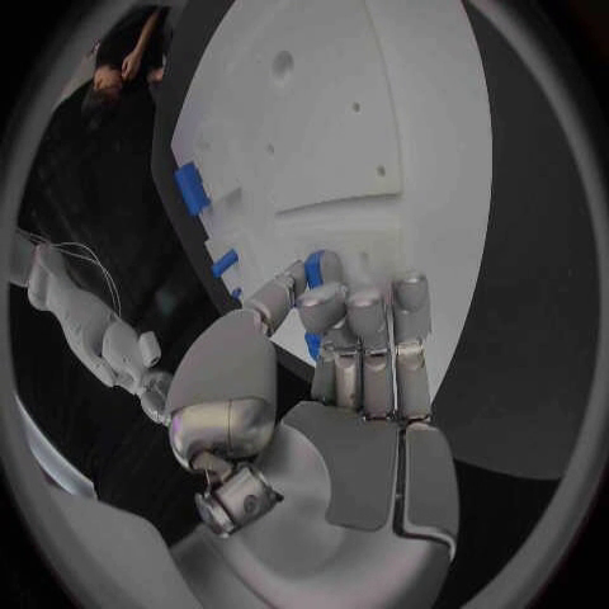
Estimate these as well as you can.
further back: the point at 378,164 or the point at 246,149 ... The point at 246,149
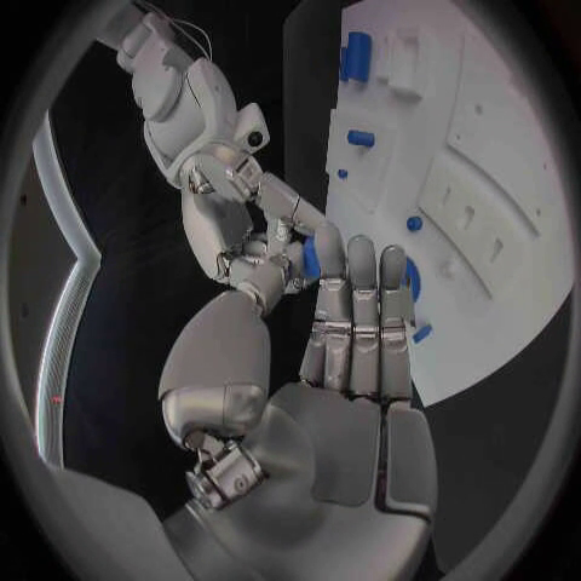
further back: the point at 402,154 or the point at 406,240 ... The point at 406,240
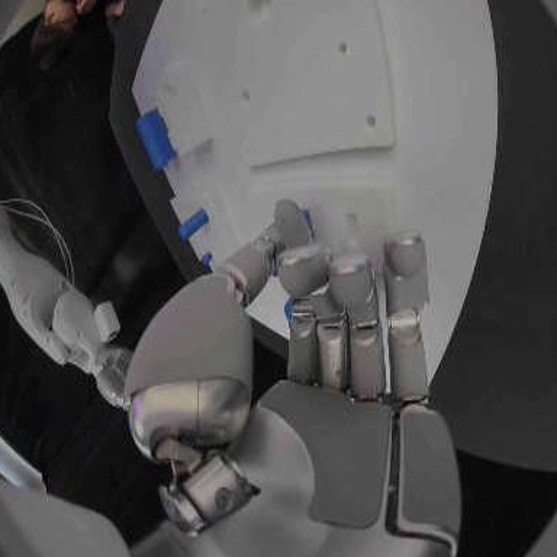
further back: the point at 453,324 or the point at 425,89 ... The point at 453,324
